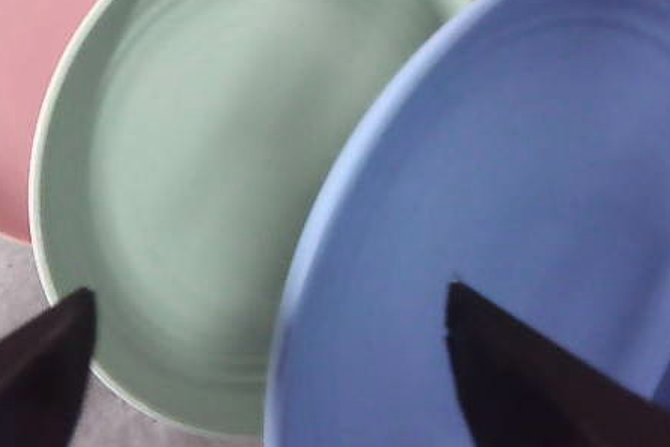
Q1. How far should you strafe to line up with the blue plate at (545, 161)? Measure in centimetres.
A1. 7 right

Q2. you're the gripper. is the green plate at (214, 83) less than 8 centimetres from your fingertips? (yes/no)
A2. No

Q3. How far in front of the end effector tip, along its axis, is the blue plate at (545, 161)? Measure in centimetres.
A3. 5

